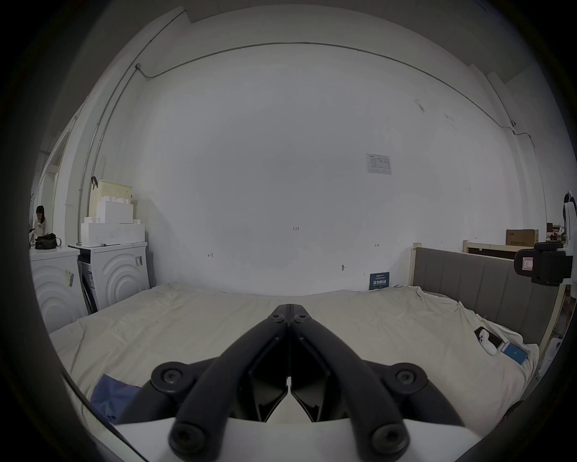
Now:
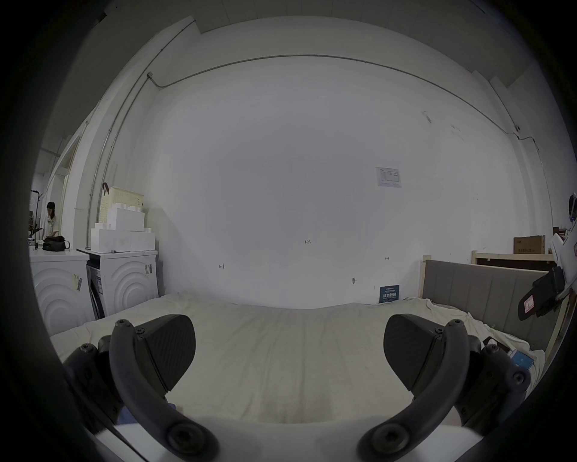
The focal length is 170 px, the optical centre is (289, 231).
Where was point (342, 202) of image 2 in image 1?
[331, 189]
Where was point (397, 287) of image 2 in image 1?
[387, 274]
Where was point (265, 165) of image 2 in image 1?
[253, 152]
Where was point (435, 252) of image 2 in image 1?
[425, 241]
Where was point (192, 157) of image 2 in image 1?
[180, 146]
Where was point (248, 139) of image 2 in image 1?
[236, 126]
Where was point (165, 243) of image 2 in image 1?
[154, 234]
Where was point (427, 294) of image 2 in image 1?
[418, 282]
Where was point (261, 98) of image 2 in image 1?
[250, 85]
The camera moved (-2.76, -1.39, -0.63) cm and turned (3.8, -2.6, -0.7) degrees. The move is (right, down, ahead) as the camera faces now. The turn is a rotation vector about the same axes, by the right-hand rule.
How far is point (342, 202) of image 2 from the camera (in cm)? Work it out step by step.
Match in image 1: (331, 189)
Lens distortion: small
Without the rotation = (331, 189) rotated by (-3.8, 2.6, 0.7) degrees = (339, 201)
Parallax in x = 339 − 342 = -3 px, too small to triangulate
Depth ≈ 119.5 cm
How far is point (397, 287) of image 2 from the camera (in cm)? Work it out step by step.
Match in image 1: (387, 274)
Lens distortion: too large to triangulate
Depth ≈ 111.9 cm
